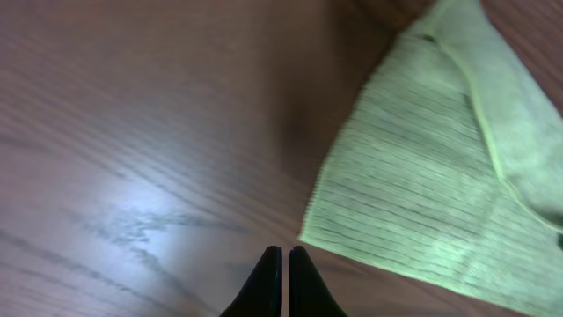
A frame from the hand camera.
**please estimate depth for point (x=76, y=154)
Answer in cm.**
approx. 19 cm

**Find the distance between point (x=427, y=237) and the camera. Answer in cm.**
approx. 24 cm

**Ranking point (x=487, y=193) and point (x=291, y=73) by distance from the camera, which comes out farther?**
point (x=487, y=193)

